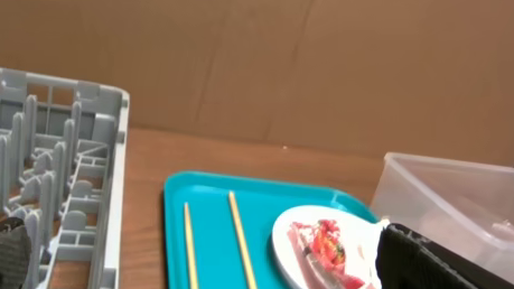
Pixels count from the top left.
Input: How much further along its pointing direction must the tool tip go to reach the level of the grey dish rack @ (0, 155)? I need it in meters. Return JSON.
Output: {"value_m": 0.221}
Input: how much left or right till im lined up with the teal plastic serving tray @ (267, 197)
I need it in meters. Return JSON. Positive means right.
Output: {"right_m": 0.088}
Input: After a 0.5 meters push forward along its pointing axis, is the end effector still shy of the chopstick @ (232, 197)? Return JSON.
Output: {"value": false}
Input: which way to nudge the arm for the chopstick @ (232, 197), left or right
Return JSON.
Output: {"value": "right"}
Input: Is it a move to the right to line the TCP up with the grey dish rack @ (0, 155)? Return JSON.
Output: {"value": false}
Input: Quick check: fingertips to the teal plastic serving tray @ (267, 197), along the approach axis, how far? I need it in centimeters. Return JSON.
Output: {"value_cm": 33.7}
